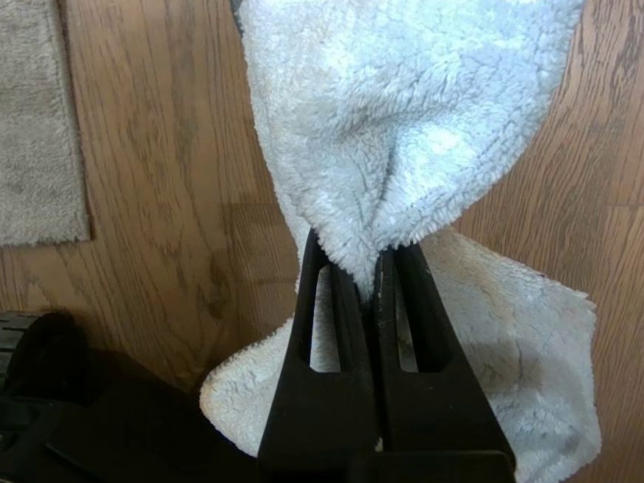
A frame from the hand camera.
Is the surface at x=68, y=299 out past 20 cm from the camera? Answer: yes
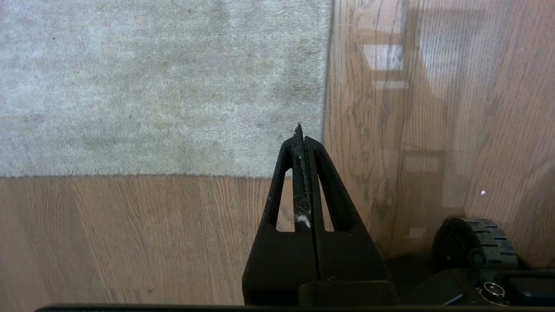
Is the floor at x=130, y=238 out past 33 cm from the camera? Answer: yes
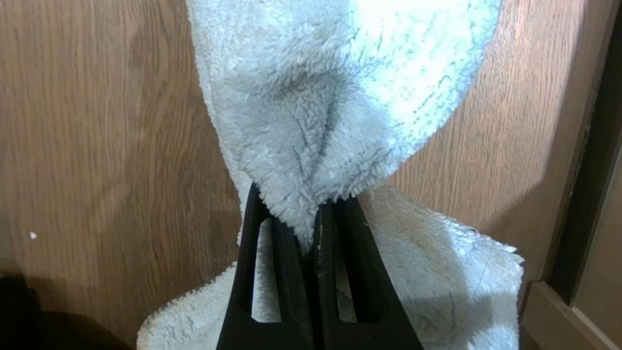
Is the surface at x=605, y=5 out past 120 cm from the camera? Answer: no
